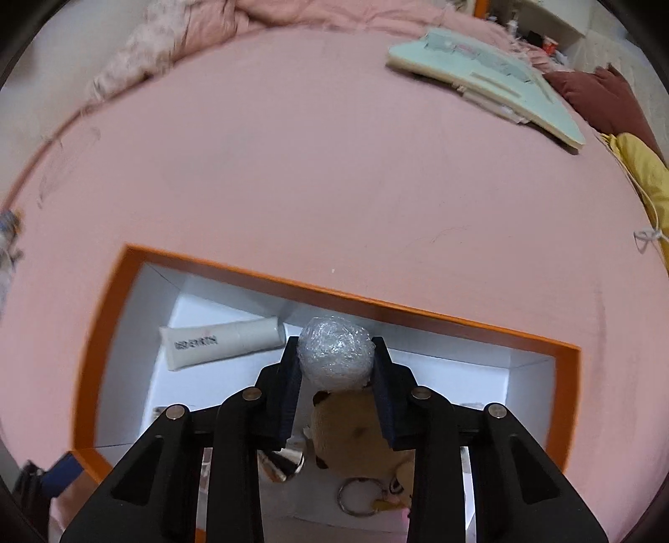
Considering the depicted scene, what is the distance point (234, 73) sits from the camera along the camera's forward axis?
13.39 inches

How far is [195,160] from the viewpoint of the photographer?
225 millimetres

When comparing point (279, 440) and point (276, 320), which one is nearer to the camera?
point (279, 440)

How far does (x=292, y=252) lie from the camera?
0.576ft

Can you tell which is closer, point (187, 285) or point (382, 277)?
point (187, 285)

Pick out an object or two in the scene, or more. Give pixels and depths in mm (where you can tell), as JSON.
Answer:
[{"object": "yellow pillow", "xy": [644, 176]}, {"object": "plush toy", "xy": [356, 438], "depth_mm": 104}, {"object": "tube", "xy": [221, 342], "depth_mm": 137}, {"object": "box", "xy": [104, 317]}]

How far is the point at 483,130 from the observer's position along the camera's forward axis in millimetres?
245

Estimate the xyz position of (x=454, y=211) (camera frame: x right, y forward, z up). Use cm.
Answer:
(9.9, 18.9, 5.6)

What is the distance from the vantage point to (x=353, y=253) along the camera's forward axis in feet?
0.571

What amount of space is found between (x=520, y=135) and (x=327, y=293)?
375 millimetres

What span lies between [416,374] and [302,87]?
1.225 ft

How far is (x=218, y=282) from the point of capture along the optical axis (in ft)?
0.406

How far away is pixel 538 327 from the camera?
14.5 centimetres

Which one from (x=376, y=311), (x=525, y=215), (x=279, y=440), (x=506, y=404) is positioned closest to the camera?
(x=279, y=440)

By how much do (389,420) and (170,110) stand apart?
489 mm

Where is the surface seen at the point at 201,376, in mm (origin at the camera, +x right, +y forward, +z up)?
(-83, 139, -61)

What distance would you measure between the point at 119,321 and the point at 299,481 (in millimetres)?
136

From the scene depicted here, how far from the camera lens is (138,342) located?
12.2cm
